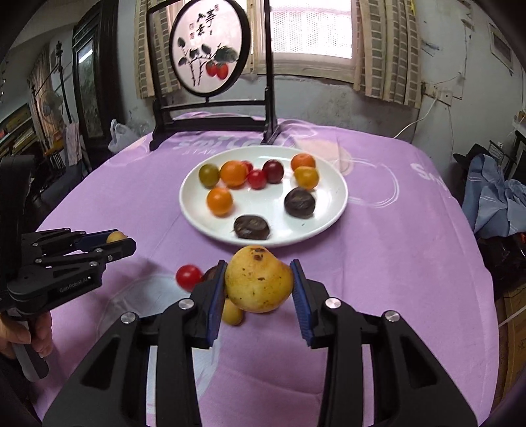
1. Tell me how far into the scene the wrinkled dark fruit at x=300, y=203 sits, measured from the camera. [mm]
about 267 mm
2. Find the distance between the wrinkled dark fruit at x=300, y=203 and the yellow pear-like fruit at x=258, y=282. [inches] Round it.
about 7 in
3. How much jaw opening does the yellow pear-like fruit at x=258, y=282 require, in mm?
about 36 mm
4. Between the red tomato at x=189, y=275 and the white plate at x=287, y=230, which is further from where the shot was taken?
the white plate
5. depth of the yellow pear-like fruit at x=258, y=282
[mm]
about 96 mm
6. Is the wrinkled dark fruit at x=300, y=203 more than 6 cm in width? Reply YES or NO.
NO
